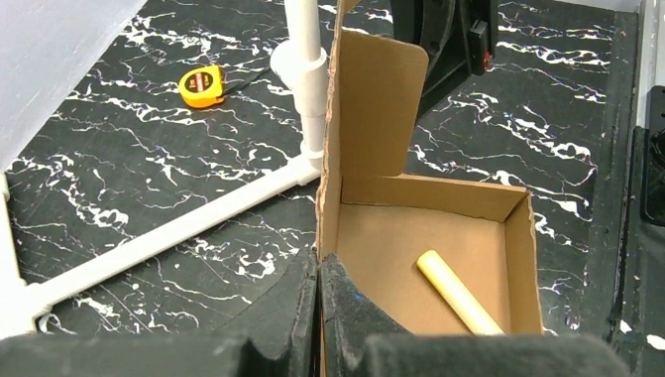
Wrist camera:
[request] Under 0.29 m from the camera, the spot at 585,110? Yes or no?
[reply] no
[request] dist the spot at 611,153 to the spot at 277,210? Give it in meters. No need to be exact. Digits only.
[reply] 0.40
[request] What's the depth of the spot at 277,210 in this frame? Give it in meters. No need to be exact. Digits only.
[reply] 0.50
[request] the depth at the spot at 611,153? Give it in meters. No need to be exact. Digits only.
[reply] 0.52
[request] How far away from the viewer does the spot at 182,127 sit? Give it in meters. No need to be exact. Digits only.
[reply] 0.57
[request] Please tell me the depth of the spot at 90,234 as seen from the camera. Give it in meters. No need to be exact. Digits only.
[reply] 0.50
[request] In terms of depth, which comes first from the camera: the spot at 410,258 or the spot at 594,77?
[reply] spot at 410,258
